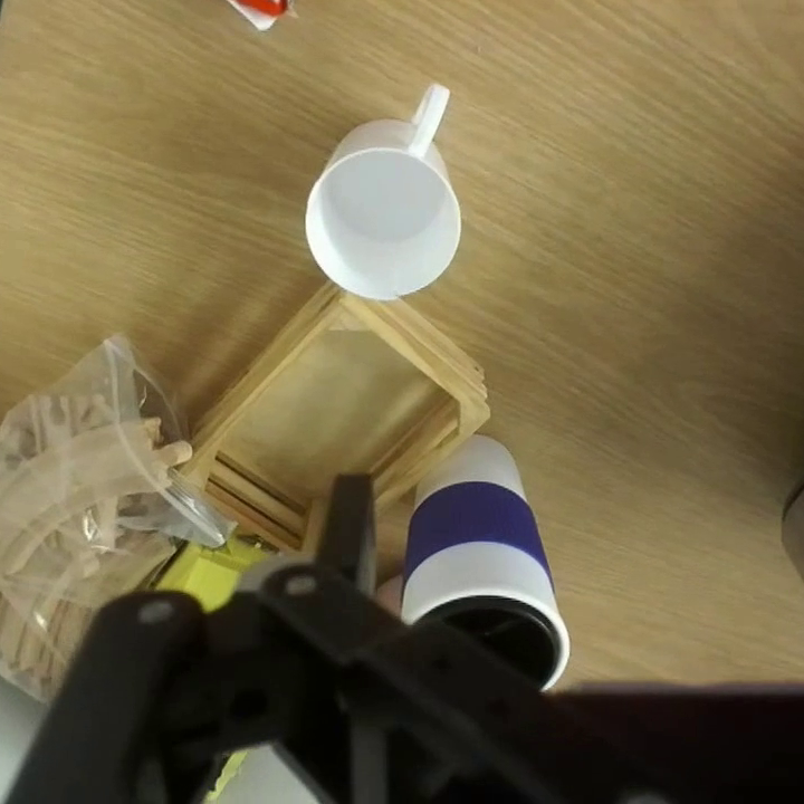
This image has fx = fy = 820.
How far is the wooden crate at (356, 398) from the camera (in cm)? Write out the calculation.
True span ≈ 17.4 cm
Edge pixels: (244, 526), (430, 324)
Span in the image = √((430 - 244)² + (526 - 324)²) = 275 px
Distance = focal length · true span / span in the image = 820 · 17.4 / 275 = 51.9 cm
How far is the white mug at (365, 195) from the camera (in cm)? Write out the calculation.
True span ≈ 6.6 cm
Edge pixels: (309, 201), (451, 188)
Span in the image = √((451 - 309)² + (201 - 188)²) = 143 px
Distance = focal length · true span / span in the image = 820 · 6.6 / 143 = 37.8 cm
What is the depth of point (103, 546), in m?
0.481
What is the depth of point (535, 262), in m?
0.475
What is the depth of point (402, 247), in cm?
39.5
